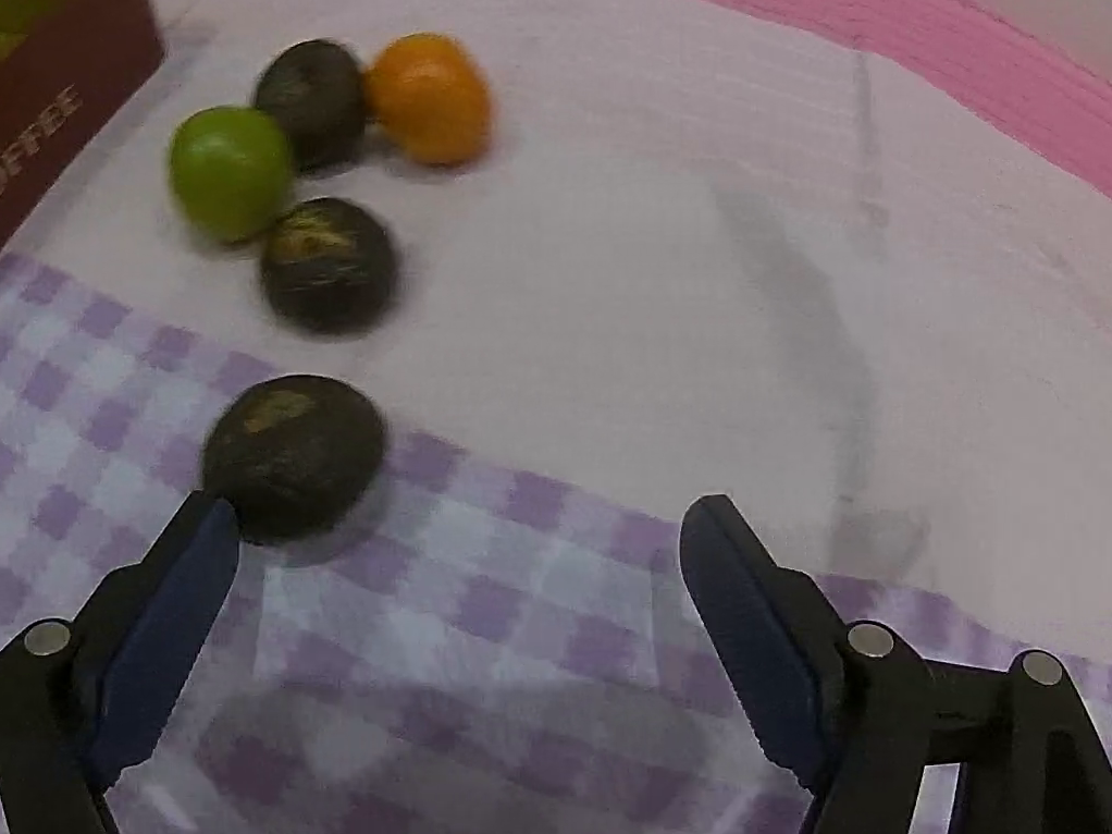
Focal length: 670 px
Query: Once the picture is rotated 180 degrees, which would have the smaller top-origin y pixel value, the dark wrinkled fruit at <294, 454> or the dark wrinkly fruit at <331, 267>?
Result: the dark wrinkled fruit
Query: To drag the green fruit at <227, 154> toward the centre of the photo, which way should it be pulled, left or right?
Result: right
